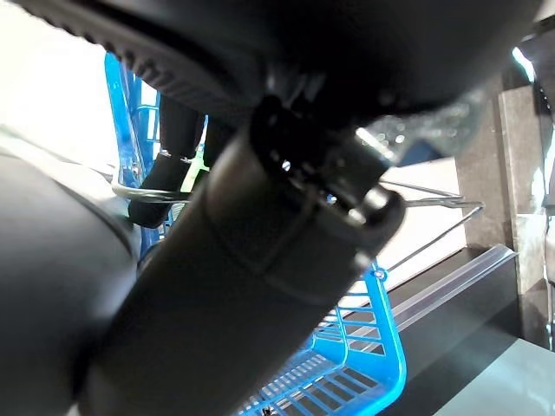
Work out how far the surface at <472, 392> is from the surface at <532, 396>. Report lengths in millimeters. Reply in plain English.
The real-world distance between the surface at <472, 392> and the surface at <532, 396> is approximately 131 mm.
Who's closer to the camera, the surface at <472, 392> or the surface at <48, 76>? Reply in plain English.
Measured from the camera, the closer of the surface at <472, 392> and the surface at <48, 76> is the surface at <48, 76>.
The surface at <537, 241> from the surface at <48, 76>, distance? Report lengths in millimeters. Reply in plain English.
From the surface at <537, 241> to the surface at <48, 76> it is 1267 mm.
